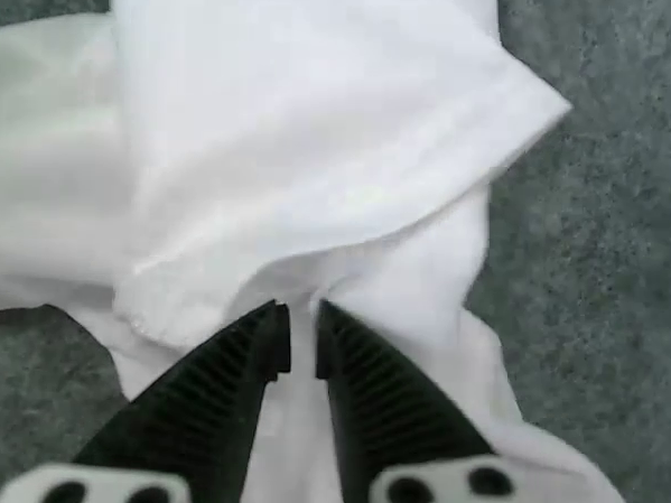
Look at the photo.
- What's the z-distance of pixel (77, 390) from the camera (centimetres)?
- 15.6 centimetres
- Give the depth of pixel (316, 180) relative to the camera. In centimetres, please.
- 14.3 centimetres
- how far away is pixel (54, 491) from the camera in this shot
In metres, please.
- 0.072 metres
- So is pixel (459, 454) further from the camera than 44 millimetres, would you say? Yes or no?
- yes
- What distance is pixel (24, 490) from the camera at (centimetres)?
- 7.2 centimetres
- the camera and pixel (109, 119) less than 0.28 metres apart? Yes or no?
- yes
